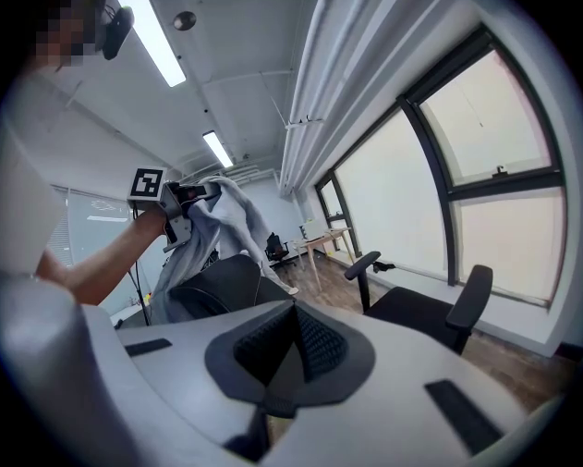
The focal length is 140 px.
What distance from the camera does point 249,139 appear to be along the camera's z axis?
2765mm

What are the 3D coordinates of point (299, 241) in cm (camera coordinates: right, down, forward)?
(13.7, 13.8, 228.3)

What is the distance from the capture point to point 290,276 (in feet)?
9.553

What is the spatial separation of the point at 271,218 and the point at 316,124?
2960 mm

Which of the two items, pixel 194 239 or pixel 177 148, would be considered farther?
pixel 177 148

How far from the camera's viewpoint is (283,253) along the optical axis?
3481 mm

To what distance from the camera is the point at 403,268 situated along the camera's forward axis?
55.51 inches

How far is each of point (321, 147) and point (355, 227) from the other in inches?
55.41

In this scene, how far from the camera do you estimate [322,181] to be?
275.9 cm

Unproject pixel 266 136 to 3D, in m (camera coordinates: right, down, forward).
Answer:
(-0.590, -2.269, 2.844)

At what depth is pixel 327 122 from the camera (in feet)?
4.231

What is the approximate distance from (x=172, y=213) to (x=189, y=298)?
14.5 centimetres

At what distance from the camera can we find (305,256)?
13.070ft

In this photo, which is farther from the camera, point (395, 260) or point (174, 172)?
point (174, 172)

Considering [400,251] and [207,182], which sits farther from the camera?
[400,251]

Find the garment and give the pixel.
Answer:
(223, 217)

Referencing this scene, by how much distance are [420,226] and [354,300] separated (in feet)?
3.488

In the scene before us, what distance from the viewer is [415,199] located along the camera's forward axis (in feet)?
3.406
